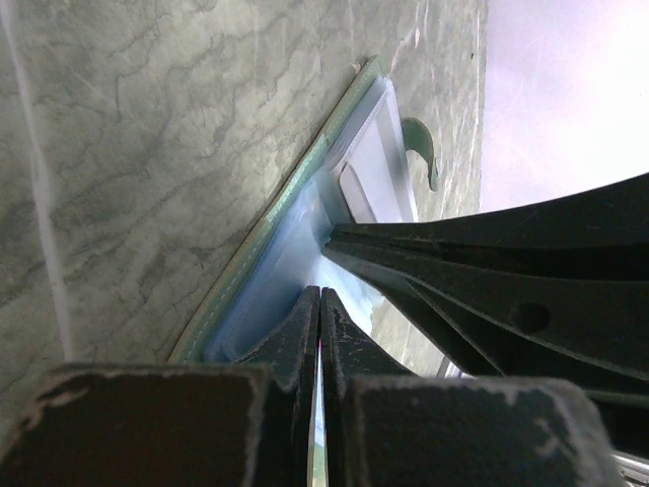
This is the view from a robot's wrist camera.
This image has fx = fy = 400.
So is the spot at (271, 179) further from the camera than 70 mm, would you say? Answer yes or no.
yes
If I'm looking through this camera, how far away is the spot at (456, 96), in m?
It's about 0.313 m away.
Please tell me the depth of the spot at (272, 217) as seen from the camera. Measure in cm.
Looks like 13.0 cm.
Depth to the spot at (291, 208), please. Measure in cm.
Somewhere near 13.5 cm.
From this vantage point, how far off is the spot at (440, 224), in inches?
I'd estimate 5.1 in.
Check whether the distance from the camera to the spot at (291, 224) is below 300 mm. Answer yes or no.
yes
